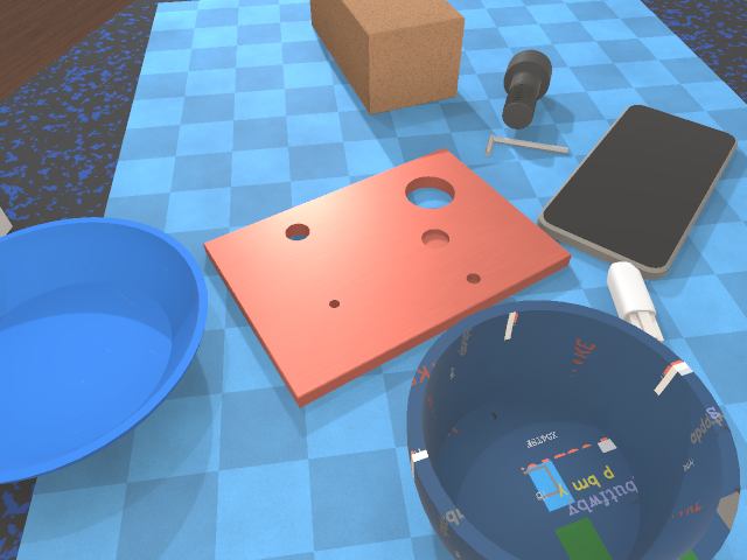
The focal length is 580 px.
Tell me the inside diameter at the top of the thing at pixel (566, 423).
92 mm
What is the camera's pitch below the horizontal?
48 degrees
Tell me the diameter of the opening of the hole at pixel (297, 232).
13 mm
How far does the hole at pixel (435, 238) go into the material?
3 mm
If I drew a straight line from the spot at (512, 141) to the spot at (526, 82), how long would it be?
42 mm
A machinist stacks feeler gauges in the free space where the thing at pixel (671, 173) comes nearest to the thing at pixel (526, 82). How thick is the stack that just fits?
41 mm
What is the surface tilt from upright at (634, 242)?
90 degrees
